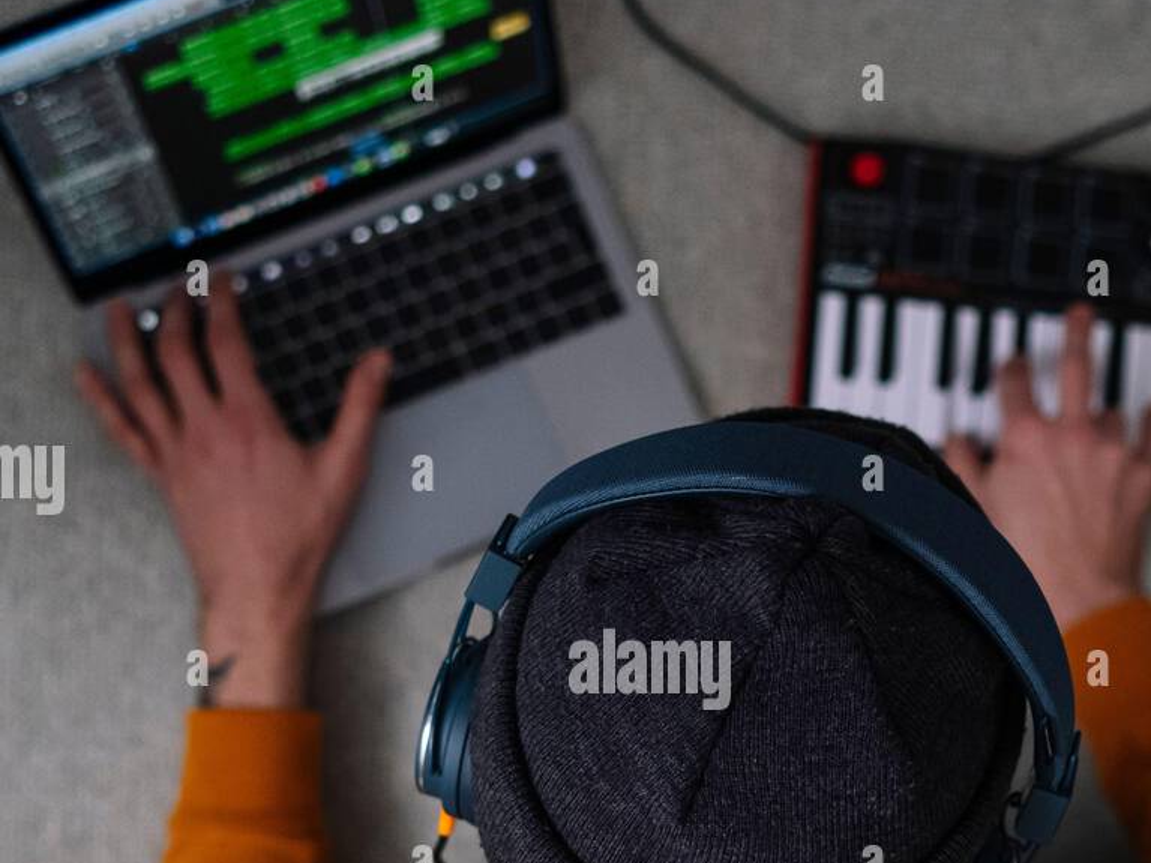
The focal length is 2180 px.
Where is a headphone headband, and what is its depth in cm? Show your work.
Location: (878, 509)
Edge pixels: (528, 509), (1073, 740)
Span in pixels = √((1073 − 528)² + (740 − 509)²) = 592 px
Real span ≈ 18.9 cm
Distance from the camera = focal length × real span ÷ span in pixels = 2180 × 18.9 ÷ 592 = 69.6 cm
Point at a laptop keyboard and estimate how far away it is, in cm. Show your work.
Location: (428, 290)
Edge pixels: (252, 348), (592, 236)
Span in pixels = √((592 − 252)² + (348 − 236)²) = 358 px
Real span ≈ 18.0 cm
Distance from the camera = focal length × real span ÷ span in pixels = 2180 × 18.0 ÷ 358 = 109.6 cm
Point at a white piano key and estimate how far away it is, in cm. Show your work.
Location: (920, 374)
Edge pixels: (916, 302), (926, 442)
Span in pixels = √((926 − 916)² + (442 − 302)²) = 140 px
Real span ≈ 7.2 cm
Distance from the camera = focal length × real span ÷ span in pixels = 2180 × 7.2 ÷ 140 = 112.1 cm
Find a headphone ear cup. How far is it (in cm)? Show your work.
Location: (450, 733)
Edge pixels: (450, 815), (464, 640)
Span in pixels = √((464 − 450)² + (815 − 640)²) = 176 px
Real span ≈ 6.5 cm
Distance from the camera = focal length × real span ÷ span in pixels = 2180 × 6.5 ÷ 176 = 80.5 cm
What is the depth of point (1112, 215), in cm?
113.1
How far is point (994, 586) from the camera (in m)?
0.69
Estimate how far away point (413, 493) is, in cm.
110.6
